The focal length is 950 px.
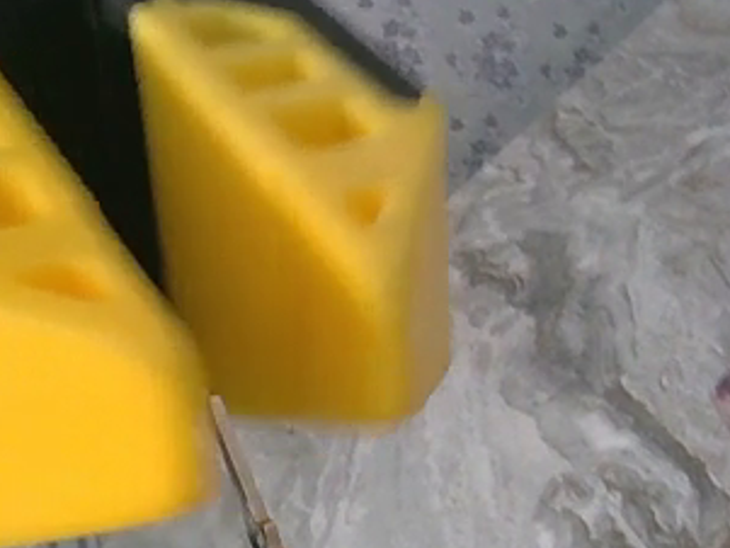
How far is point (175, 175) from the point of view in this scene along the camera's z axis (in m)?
0.112

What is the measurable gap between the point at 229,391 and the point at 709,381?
391 mm

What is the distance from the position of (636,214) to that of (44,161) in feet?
1.751

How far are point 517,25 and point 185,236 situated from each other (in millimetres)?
717

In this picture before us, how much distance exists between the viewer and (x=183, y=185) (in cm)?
11.1

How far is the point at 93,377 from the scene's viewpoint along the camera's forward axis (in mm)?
70

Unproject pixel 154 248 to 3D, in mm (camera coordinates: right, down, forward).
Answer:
(-29, -3, 127)

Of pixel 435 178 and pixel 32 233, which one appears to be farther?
pixel 435 178

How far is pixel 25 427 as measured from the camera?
7.3cm

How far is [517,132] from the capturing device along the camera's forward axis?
0.822m

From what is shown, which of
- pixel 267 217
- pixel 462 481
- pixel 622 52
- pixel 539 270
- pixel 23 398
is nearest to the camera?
pixel 23 398

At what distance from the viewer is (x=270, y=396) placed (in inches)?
4.10

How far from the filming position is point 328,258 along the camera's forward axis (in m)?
0.084

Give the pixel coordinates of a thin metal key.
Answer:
(258,510)

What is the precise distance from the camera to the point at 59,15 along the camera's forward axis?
5.09 inches

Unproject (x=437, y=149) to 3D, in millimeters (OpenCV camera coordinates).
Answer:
(8, -13, 101)

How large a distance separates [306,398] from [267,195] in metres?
0.021

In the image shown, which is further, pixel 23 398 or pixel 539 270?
pixel 539 270
